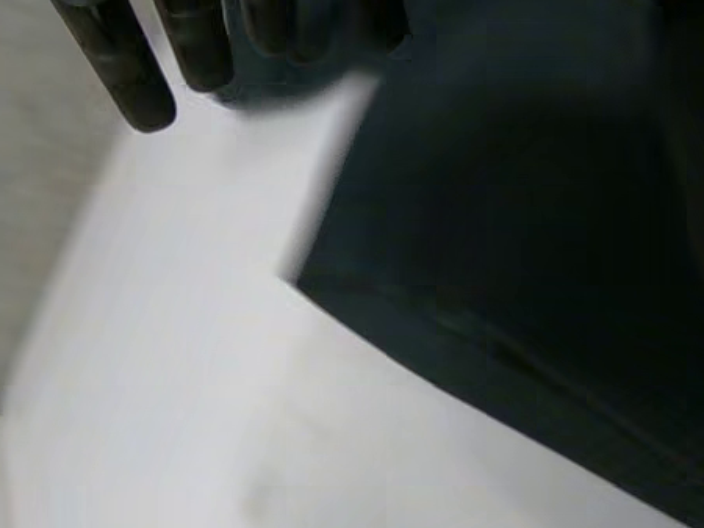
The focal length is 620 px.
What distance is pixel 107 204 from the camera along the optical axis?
71.4 cm

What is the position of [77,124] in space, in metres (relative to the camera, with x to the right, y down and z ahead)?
(-0.319, -0.162, 0.732)

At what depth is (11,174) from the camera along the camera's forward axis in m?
0.715

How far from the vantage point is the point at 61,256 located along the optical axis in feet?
2.510

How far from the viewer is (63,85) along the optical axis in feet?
2.337

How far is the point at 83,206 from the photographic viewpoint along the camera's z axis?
0.762 m

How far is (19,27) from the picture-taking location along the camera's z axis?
67.5cm

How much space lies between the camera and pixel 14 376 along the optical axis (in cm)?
75.6

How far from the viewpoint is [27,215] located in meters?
0.736

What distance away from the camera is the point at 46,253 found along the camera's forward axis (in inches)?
29.81
